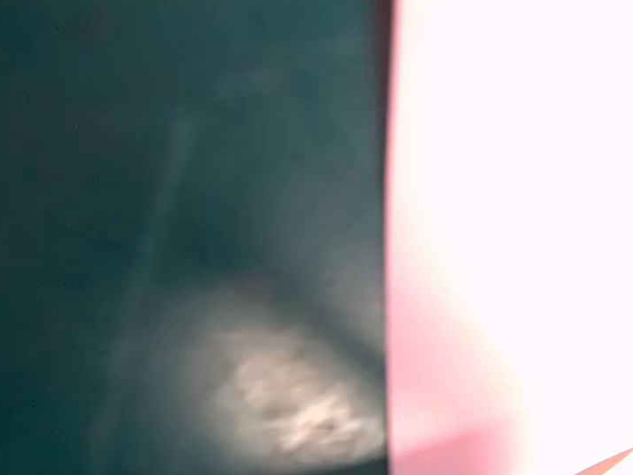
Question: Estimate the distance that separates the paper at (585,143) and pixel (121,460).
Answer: 71 millimetres

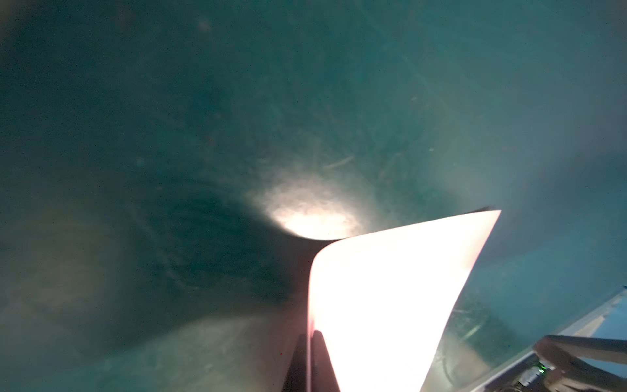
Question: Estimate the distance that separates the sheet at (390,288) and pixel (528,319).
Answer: 271 millimetres

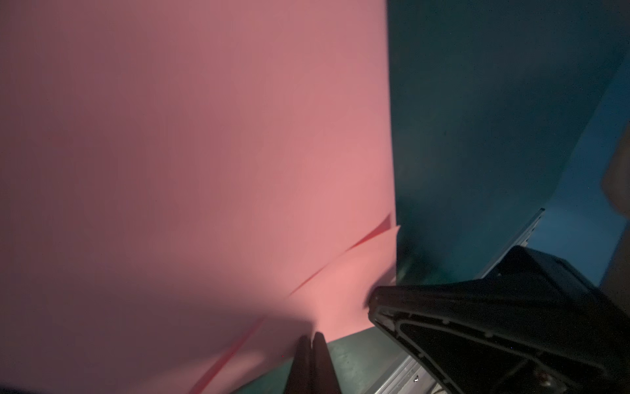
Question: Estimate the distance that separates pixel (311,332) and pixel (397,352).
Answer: 154 millimetres

